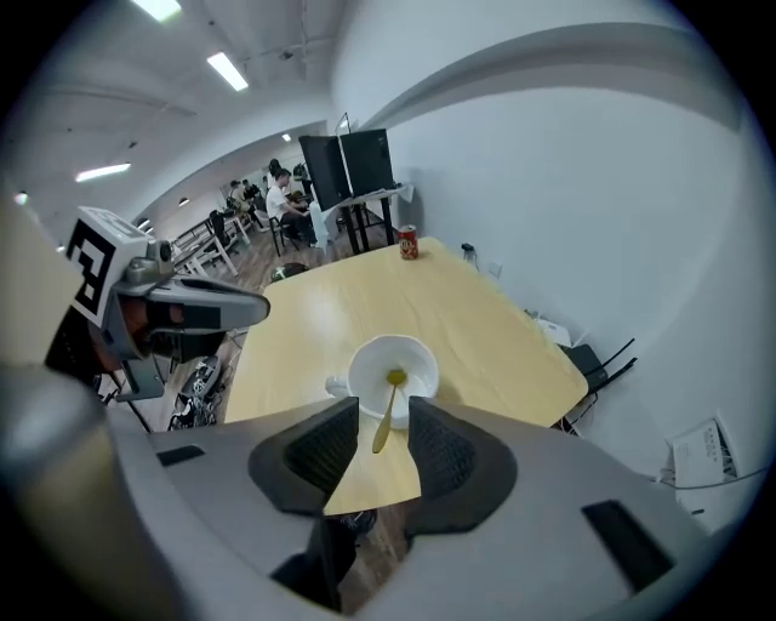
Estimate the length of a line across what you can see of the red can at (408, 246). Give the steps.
Actual span ≈ 9.3 cm
Opposite edges: (405, 225), (410, 259)
Apparent span = sqrt((410 - 405)^2 + (259 - 225)^2) = 34 px
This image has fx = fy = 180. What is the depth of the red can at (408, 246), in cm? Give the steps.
Distance from the camera = focal length * actual span / apparent span = 180 * 9.3 / 34 = 49.2 cm
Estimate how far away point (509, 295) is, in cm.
95.3
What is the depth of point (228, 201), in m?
2.894
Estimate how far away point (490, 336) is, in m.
0.292
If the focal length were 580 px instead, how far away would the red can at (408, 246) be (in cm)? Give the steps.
Distance from the camera = focal length * actual span / apparent span = 580 * 9.3 / 34 = 158.6 cm
